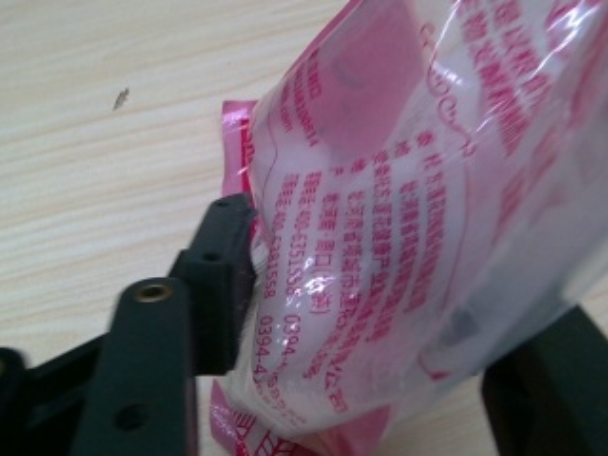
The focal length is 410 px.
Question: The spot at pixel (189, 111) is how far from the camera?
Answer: 20.2 centimeters

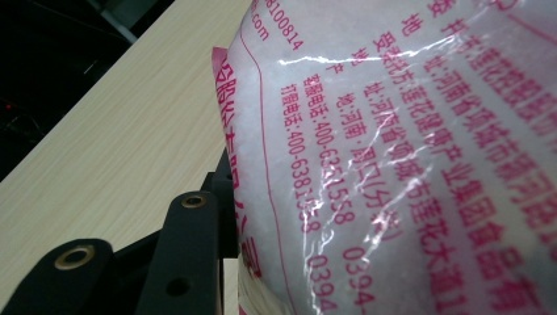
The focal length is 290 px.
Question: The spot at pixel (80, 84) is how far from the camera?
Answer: 136.5 centimeters

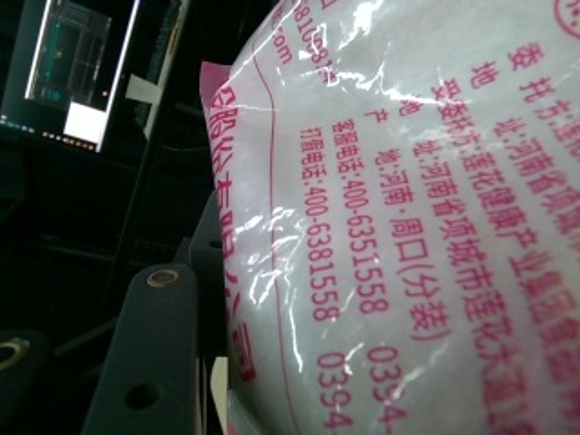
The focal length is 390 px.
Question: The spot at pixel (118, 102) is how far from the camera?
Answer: 180.3 centimeters

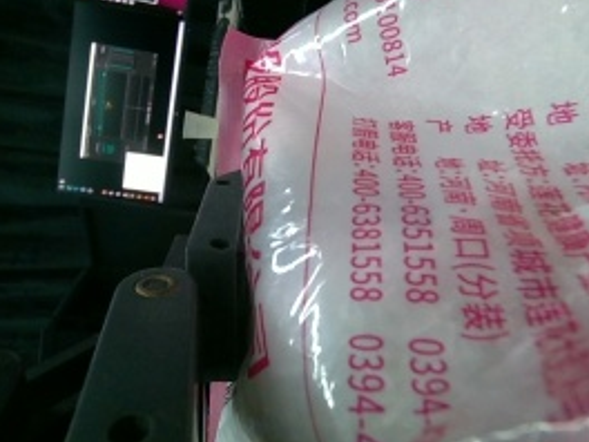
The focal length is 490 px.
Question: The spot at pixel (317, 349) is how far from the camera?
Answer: 7.3 centimeters

